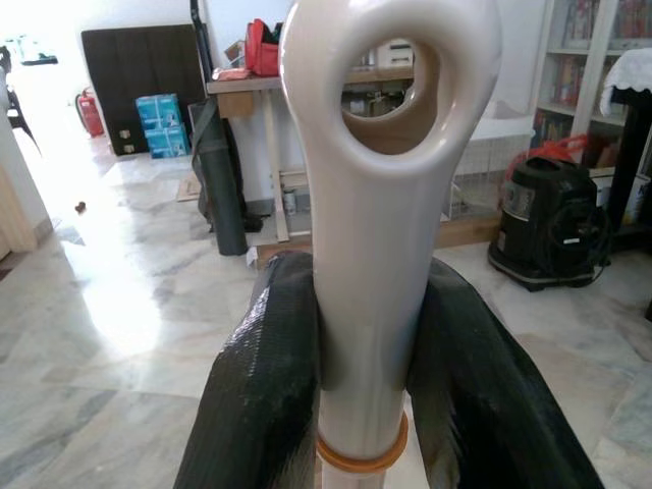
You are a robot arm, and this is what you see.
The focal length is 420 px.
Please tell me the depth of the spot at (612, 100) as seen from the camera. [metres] about 1.356 metres
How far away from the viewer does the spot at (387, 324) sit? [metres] about 0.072 metres
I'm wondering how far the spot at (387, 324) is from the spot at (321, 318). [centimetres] about 1.2 centimetres
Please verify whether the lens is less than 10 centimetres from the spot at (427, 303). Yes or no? yes
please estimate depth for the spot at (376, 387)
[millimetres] about 84 millimetres
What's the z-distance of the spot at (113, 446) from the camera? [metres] about 0.977 metres
